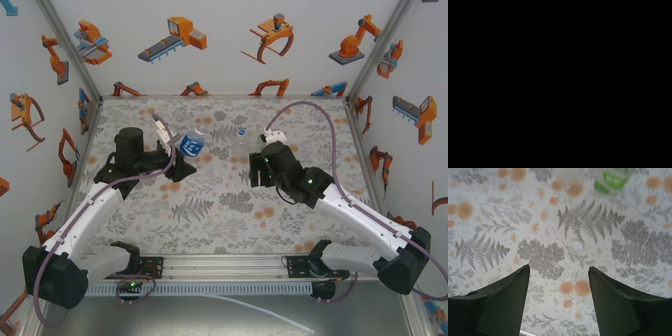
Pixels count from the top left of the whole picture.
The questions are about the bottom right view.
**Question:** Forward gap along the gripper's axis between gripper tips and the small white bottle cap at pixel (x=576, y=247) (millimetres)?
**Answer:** Roughly 137 mm.

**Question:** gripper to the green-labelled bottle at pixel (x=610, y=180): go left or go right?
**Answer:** Right.

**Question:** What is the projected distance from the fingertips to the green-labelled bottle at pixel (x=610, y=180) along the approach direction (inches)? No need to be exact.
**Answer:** Roughly 7 in.

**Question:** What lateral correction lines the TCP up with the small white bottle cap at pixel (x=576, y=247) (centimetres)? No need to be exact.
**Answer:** 4 cm right.

